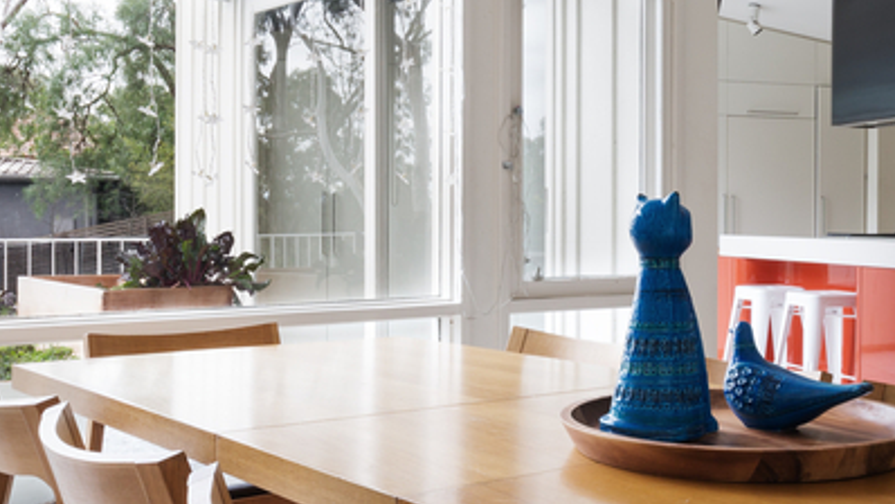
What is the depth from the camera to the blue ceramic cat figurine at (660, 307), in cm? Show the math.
Edge pixels: (640, 197), (670, 440)
True size across the line of sight ≈ 32.7 cm
Apparent size = √((670 - 640)² + (440 - 197)²) = 245 px
Focal length ≈ 1140 px
Depth = focal length × true size / apparent size = 1140 × 32.7 / 245 = 152.2 cm
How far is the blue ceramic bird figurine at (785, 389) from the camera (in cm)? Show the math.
Edge pixels: (732, 327), (867, 394)
True size across the line of sight ≈ 20.4 cm
Apparent size = √((867 - 732)² + (394 - 327)²) = 151 px
Depth = focal length × true size / apparent size = 1140 × 20.4 / 151 = 154.0 cm
